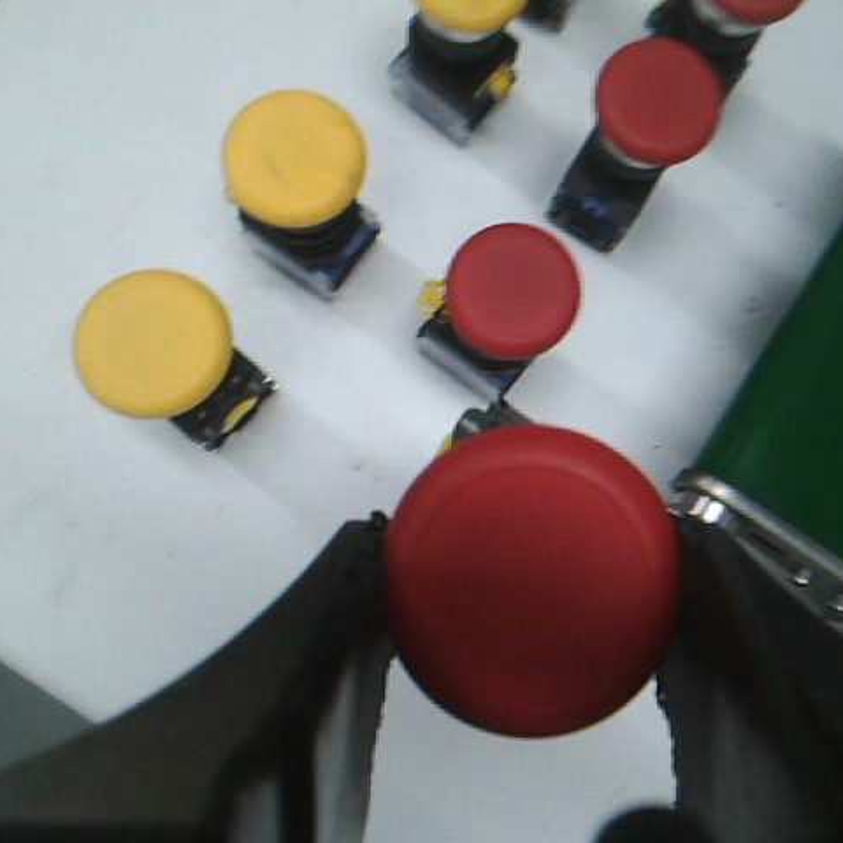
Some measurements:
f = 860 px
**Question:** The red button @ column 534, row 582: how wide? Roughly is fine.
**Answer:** About 4 cm, judging by the image.

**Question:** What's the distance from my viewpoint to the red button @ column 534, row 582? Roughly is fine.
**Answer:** Looks like 11 cm.

